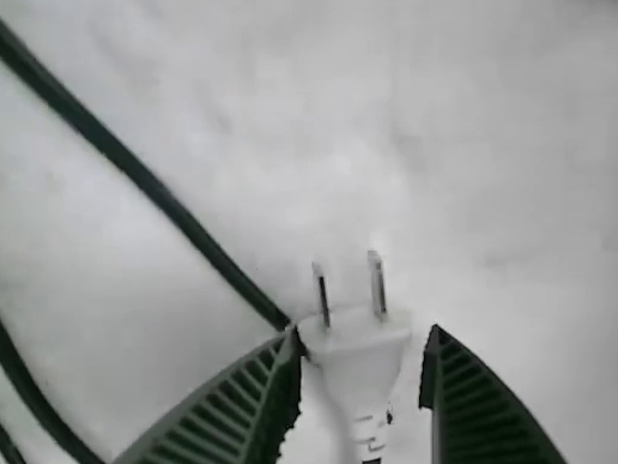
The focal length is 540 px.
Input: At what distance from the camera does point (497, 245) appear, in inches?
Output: 4.5 in.
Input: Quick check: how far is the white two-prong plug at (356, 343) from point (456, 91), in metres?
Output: 0.054 m.
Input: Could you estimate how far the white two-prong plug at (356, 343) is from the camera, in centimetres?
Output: 11.4 cm.
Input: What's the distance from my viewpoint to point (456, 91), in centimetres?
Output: 10.0 cm.
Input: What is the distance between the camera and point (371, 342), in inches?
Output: 4.5 in.
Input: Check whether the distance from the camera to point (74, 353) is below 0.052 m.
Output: No.
